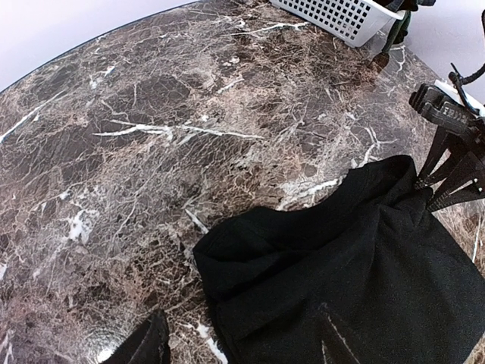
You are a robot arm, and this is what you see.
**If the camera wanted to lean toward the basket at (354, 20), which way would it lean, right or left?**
right

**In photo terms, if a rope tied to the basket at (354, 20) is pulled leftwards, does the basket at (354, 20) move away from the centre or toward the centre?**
toward the centre

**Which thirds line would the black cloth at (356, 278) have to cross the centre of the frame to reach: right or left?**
left

